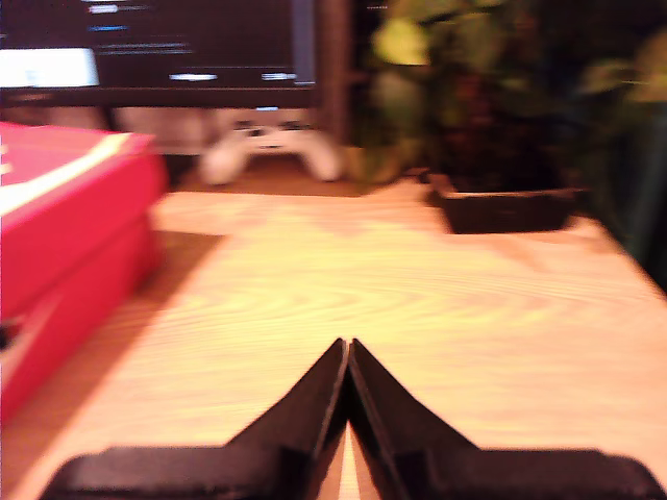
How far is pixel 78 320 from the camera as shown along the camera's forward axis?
0.32 metres

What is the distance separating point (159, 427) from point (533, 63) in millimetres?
378

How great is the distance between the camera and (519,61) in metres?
0.38

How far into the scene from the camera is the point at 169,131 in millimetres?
621

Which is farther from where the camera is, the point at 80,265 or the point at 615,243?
the point at 615,243

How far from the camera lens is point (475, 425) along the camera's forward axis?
26.7 centimetres

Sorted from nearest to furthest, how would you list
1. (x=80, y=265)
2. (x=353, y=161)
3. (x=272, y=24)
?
(x=80, y=265)
(x=272, y=24)
(x=353, y=161)

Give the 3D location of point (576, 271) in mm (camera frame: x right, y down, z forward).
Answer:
(195, 18, 391)

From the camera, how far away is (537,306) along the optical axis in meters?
0.35

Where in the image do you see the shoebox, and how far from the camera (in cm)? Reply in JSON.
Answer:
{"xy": [63, 230], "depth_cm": 29.1}

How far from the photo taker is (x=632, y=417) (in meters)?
0.27

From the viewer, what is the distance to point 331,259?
416 millimetres

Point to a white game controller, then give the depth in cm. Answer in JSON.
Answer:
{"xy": [273, 149], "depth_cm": 57.6}

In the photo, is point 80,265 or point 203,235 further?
point 203,235

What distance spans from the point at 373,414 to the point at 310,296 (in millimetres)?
285

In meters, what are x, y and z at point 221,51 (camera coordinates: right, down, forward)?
(-0.102, -0.172, 0.412)

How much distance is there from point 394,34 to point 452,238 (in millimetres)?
184

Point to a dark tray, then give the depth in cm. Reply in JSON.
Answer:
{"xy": [511, 206], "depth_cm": 43.0}

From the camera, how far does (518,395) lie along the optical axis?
284mm

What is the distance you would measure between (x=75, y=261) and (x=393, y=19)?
1.009ft
